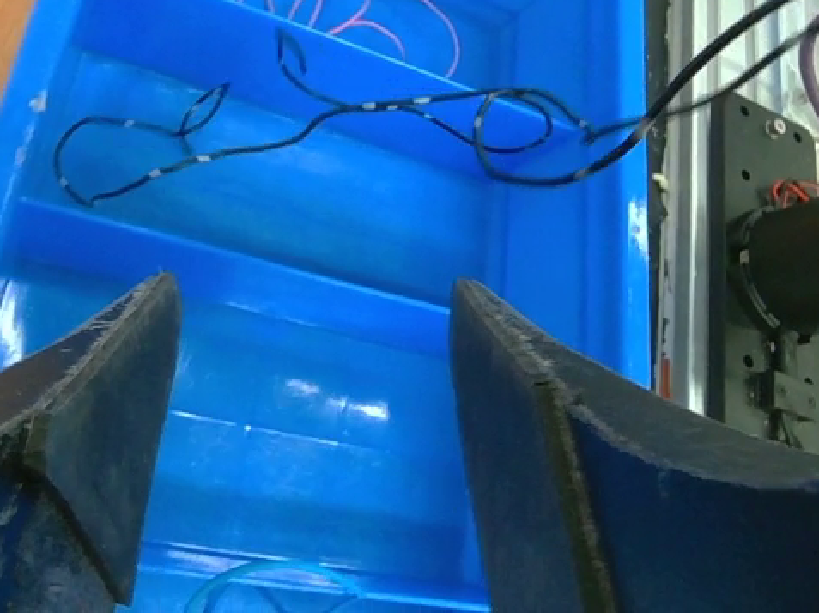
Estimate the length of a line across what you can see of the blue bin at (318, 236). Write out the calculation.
Physical span: about 19.6 cm
Opposite edges: (1, 109), (648, 338)
Span in pixels = sqrt((648 - 1)^2 + (338 - 109)^2) = 686 px
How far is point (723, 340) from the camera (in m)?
0.35
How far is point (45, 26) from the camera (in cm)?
18.5
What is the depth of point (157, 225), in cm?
26.6
